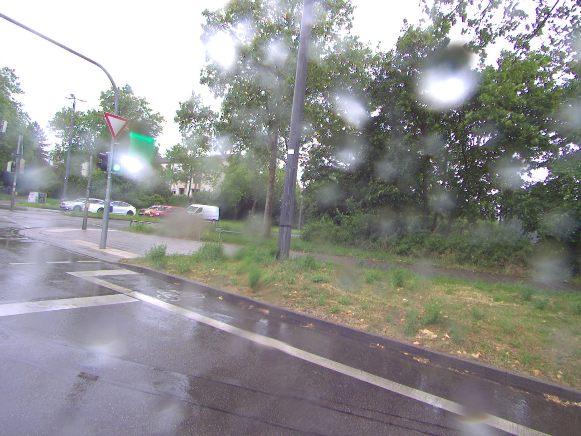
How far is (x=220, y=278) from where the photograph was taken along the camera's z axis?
25.6 feet

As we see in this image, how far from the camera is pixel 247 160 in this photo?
6609cm

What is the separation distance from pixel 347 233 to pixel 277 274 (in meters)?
10.3

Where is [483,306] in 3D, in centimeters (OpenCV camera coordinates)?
(369, 162, 672)

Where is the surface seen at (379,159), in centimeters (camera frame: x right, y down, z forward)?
(460, -290, 1844)

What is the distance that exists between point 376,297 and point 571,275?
10.1 m

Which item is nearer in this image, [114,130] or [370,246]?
[114,130]

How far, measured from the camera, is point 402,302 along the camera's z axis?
22.0ft

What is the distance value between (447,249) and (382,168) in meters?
5.36

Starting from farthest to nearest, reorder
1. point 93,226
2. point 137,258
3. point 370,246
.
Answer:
1. point 93,226
2. point 370,246
3. point 137,258

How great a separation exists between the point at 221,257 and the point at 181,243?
576 centimetres

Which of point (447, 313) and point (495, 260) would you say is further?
point (495, 260)

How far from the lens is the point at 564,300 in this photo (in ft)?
23.6

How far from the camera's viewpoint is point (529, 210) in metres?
13.4

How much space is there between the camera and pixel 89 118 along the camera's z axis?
4027 cm

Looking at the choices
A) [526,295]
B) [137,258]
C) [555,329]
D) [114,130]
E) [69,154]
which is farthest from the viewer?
[69,154]

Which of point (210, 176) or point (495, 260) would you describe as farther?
point (210, 176)

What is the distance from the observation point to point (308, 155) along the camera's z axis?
3053 centimetres

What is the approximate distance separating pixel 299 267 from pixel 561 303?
5.43 meters

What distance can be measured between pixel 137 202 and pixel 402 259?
61178 mm

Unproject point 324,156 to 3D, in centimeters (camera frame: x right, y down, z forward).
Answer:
(317, -551, 3364)

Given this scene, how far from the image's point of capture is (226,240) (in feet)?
52.3

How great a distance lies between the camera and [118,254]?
415 inches
